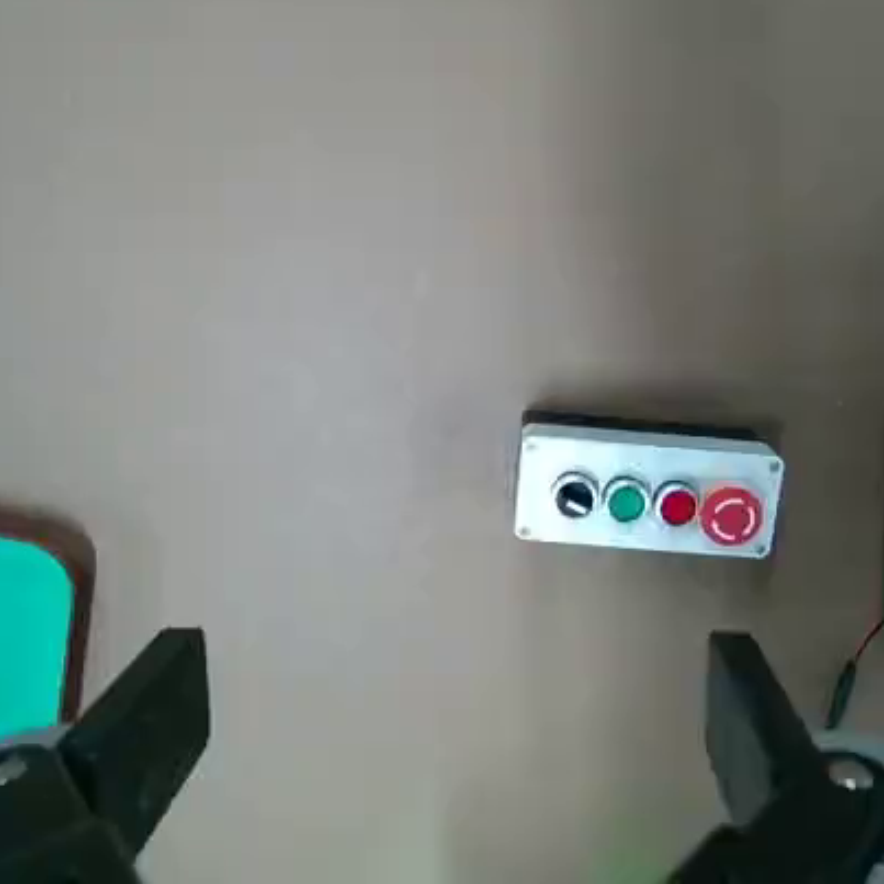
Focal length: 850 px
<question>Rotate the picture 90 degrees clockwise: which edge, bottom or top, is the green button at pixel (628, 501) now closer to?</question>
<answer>bottom</answer>
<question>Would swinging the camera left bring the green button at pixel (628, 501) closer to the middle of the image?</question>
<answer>no</answer>
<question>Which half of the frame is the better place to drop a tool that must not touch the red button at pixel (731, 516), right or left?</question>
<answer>left</answer>
